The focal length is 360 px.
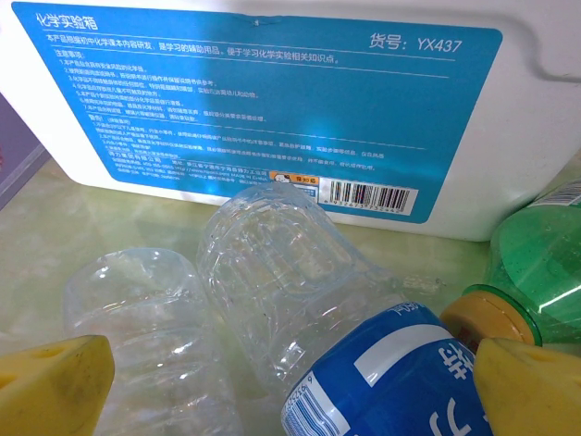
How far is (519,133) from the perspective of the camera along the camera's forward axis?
14.0 centimetres

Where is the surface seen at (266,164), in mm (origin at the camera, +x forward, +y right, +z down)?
(181, -12, -27)

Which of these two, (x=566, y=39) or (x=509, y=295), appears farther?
(x=509, y=295)

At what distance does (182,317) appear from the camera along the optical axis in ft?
0.583

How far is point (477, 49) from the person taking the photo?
0.119m

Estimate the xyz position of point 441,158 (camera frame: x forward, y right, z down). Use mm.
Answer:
(157, 65, -26)

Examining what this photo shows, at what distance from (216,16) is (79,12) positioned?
0.056 metres

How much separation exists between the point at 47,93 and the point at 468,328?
0.214 metres

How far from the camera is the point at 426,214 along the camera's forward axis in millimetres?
185

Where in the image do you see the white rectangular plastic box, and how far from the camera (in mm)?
(270, 90), 148 mm

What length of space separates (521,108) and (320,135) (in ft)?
0.251

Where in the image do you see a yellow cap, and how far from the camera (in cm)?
[490, 322], 12.7 cm

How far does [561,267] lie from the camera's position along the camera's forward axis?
0.134m

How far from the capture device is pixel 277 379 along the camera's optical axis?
0.398 ft

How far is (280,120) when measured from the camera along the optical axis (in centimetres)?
15.9

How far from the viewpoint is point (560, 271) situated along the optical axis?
0.440 ft

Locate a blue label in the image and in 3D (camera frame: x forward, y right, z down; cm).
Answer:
(363, 367), at (10.0, 2.0, 4.2)

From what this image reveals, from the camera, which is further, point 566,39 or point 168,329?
point 168,329

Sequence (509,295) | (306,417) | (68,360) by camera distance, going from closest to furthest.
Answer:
1. (68,360)
2. (306,417)
3. (509,295)
